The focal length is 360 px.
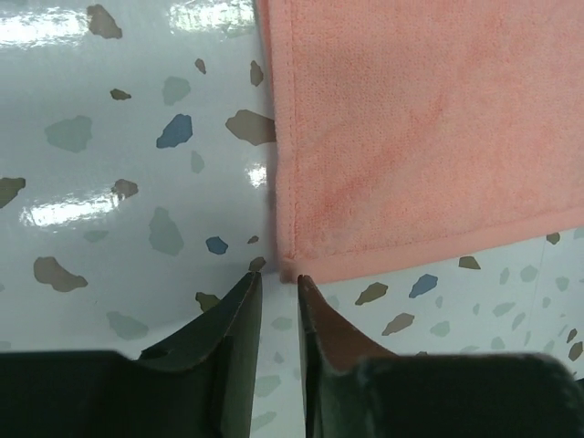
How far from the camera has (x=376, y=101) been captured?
144 mm

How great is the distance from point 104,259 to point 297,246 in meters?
0.08

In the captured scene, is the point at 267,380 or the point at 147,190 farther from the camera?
the point at 147,190

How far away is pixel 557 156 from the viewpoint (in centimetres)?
18.4

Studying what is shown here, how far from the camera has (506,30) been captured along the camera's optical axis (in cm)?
15.0

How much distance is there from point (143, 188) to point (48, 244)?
0.04 meters

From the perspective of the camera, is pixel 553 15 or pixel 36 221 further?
pixel 553 15

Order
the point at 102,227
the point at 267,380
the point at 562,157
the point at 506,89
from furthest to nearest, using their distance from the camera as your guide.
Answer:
the point at 562,157
the point at 506,89
the point at 102,227
the point at 267,380

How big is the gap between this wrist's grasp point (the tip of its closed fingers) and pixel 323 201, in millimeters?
39

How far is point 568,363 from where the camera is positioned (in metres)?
0.27

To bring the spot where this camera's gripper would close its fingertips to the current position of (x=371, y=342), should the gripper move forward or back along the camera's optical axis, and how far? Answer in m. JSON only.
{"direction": "back", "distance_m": 0.069}

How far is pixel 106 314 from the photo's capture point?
0.15 metres

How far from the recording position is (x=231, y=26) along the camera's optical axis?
0.408ft

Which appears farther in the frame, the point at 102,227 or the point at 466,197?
the point at 466,197

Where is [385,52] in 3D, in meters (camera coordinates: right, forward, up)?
(0.034, 0.138, 0.066)

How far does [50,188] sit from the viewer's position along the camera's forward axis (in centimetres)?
12.6

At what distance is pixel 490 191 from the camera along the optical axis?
178mm

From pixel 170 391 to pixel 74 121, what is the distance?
117 mm

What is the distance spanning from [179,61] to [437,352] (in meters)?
0.22

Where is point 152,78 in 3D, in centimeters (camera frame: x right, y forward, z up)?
(-5.1, 12.3, 5.0)

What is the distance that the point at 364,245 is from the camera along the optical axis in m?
0.17

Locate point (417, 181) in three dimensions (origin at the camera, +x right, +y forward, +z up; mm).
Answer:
(55, 163, 19)

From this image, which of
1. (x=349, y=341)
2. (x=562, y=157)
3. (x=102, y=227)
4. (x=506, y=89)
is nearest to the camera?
(x=349, y=341)

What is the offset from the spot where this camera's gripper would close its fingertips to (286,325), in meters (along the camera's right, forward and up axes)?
(0.003, 0.030, -0.027)

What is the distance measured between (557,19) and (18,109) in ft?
0.71

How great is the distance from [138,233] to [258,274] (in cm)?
5.0

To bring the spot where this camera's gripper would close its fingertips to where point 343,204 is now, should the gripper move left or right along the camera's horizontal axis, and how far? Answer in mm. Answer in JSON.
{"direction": "right", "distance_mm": 28}
